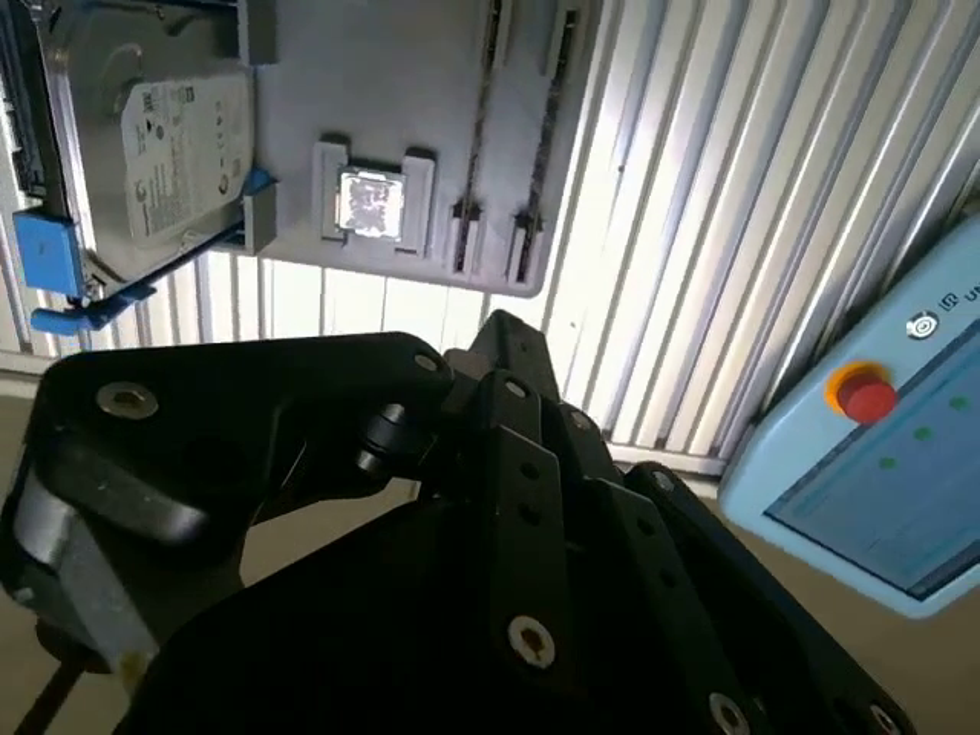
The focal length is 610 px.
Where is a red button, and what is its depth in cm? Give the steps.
Pixel: (865, 397)
Opposite edges: (847, 378), (886, 417)
Span in the image = √((886 − 847)² + (417 − 378)²) = 55 px
Physical span ≈ 3.2 cm
Depth = focal length × physical span / span in the image = 610 × 3.2 / 55 = 35.5 cm
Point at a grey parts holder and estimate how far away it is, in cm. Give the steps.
Pixel: (417, 121)
Opposite edges: (256, 147), (571, 147)
Span in the image = 571 − 256 = 315 px
Physical span ≈ 17.3 cm
Depth = focal length × physical span / span in the image = 610 × 17.3 / 315 = 33.5 cm
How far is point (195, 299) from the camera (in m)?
0.384
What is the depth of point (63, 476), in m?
0.067
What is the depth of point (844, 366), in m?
0.361
